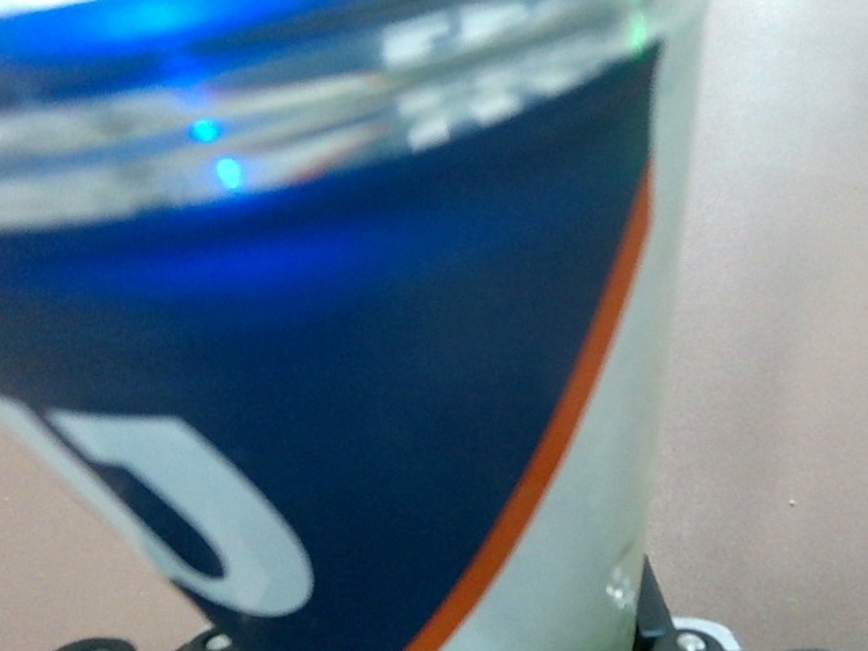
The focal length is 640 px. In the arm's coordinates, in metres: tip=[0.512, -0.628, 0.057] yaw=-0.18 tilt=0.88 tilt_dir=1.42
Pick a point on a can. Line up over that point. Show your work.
Can: at (339, 224)
Spot straight below the gripper: (483, 603)
Error right in the picture ~ -0.002 m
Error up in the picture ~ -0.017 m (as if seen from straight overhead; perspective puts the point's pixel above the landing spot)
Picture right, in the arm's axes = (cos(yaw), sin(yaw)) = (cos(-0.18), sin(-0.18)) = (0.984, -0.179)
Picture up, in the arm's axes = (-sin(yaw), cos(yaw)) = (0.179, 0.984)
Move = error right * picture right + error up * picture up = -0.002 * (0.984, -0.179) + (-0.017) * (0.179, 0.984) = (-0.005, -0.016) m
Goal = tip + move = (0.512, -0.628) + (-0.005, -0.016) = (0.507, -0.644) m
Distance to move = sqrt((-0.005)**2 + (-0.016)**2) = 0.017 m
Lined up before the move (within 0.02 m)? 0.017 < 0.02, so yes
